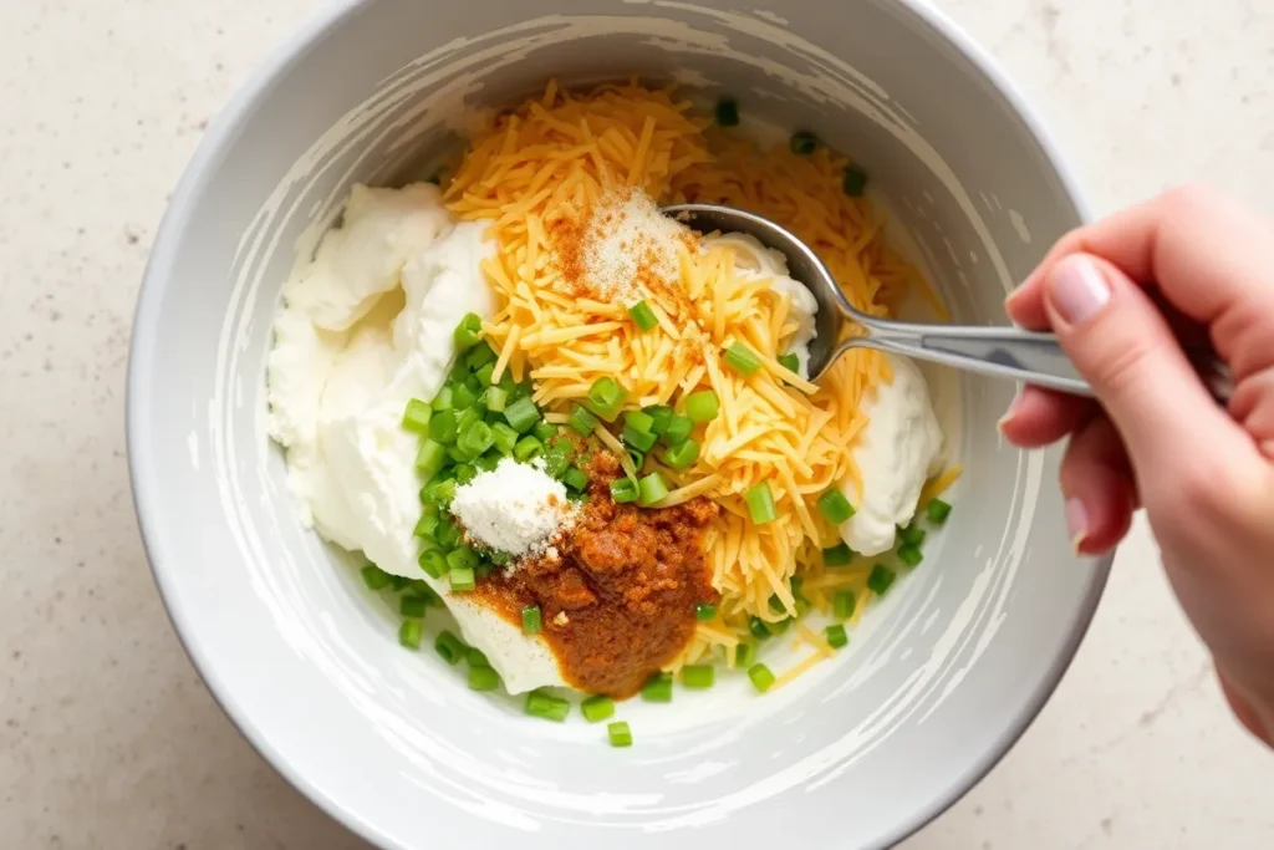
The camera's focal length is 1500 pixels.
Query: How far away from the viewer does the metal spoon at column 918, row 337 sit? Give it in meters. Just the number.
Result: 0.377
